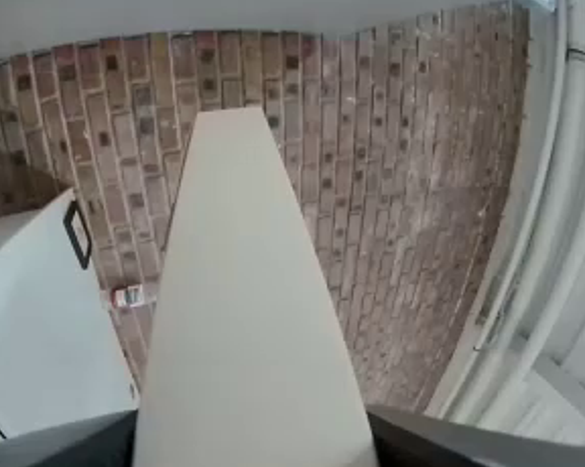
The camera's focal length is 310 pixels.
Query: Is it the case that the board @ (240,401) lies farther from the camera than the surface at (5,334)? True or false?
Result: false
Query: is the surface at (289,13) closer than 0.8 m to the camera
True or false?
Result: true
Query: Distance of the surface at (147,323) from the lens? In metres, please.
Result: Maybe 0.937 m.
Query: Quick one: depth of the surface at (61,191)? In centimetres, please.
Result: Depth: 68.8 cm.
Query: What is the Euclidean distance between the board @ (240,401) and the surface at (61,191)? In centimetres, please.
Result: 86.4 cm or so.
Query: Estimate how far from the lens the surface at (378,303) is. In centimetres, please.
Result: Maybe 133.3 cm.
